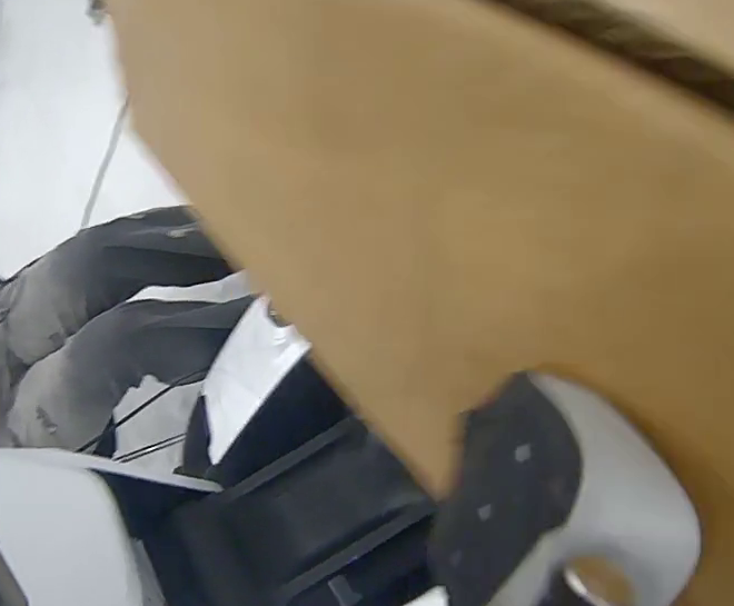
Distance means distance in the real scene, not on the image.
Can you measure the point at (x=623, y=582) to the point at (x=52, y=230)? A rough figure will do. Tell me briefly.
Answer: They're about 2363 millimetres apart.
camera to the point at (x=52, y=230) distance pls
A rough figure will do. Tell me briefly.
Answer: Somewhere near 2003 millimetres.
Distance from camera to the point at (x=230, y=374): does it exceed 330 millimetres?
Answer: Yes.
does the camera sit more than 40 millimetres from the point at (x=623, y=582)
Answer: Yes.
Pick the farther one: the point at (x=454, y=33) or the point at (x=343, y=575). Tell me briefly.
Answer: It's the point at (x=343, y=575).
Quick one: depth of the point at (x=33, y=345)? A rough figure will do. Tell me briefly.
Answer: The depth is 807 millimetres.
